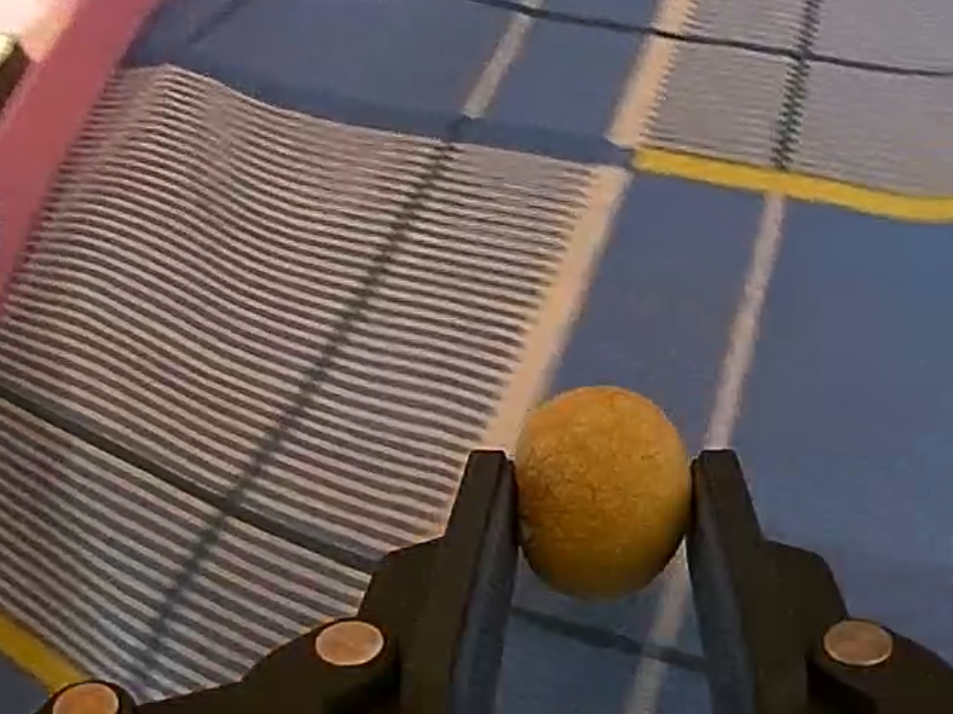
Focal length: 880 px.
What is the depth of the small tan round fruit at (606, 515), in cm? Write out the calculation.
Actual span ≈ 2.9 cm
Endpoints: (594, 386), (614, 596)
Span in the image = √((614 - 594)² + (596 - 386)²) = 211 px
Distance from the camera = focal length · actual span / span in the image = 880 · 2.9 / 211 = 12.1 cm
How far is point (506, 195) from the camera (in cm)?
19.9
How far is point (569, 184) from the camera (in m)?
0.20
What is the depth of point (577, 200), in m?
0.20
